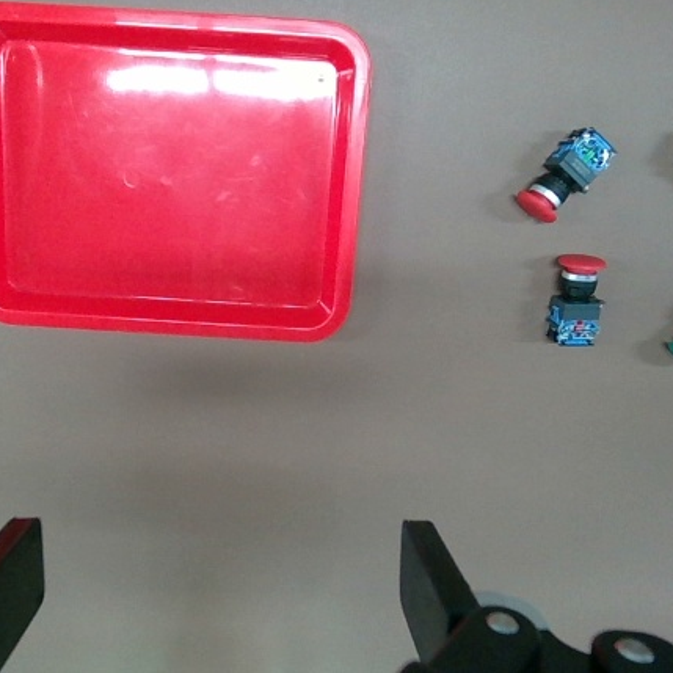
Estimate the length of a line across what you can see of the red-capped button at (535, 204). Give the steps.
Actual size ≈ 3.6 cm
Edge pixels: (520, 193), (554, 218)
Size in the image = √((554 − 520)² + (218 − 193)²) = 42 px
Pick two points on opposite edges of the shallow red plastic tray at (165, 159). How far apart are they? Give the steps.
Actual size ≈ 26.1 cm
Edge pixels: (147, 330), (166, 11)
Size in the image = √((166 − 147)² + (330 − 11)²) = 320 px
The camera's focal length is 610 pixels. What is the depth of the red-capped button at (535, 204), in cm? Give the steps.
Depth = focal length × actual size / size in the image = 610 × 3.6 / 42 = 52.3 cm
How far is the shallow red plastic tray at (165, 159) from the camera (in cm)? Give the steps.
Depth = focal length × actual size / size in the image = 610 × 26.1 / 320 = 49.8 cm
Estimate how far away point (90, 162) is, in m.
0.53
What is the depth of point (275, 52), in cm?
50.4
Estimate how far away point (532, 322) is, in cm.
56.3
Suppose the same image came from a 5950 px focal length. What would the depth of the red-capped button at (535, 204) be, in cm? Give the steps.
Depth = focal length × actual size / size in the image = 5950 × 3.6 / 42 = 510.0 cm
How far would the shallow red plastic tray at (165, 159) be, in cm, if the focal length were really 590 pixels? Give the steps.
Depth = focal length × actual size / size in the image = 590 × 26.1 / 320 = 48.1 cm
